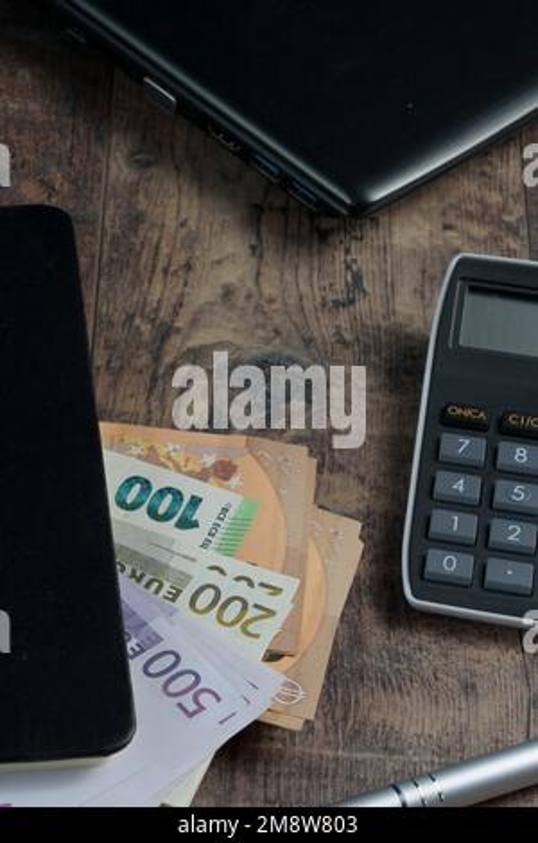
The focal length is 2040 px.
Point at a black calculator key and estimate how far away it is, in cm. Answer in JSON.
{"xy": [458, 488], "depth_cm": 71.8}
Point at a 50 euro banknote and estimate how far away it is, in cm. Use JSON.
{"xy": [244, 479], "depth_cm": 73.5}
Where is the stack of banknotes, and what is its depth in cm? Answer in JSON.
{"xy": [234, 553], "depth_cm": 71.7}
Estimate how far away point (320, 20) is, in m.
0.802
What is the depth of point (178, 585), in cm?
70.6
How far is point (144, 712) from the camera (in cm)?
67.6
